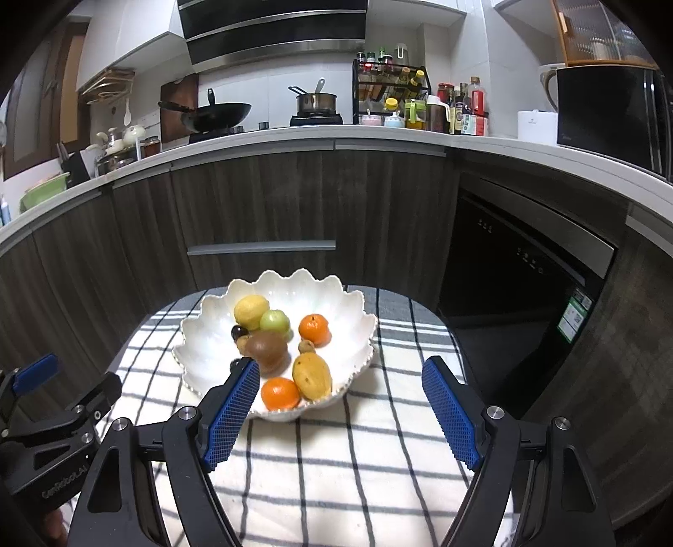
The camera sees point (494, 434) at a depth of 60mm.
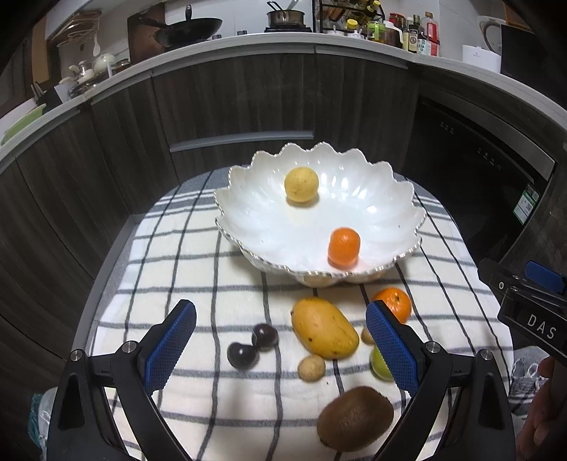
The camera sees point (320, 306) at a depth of 201mm.
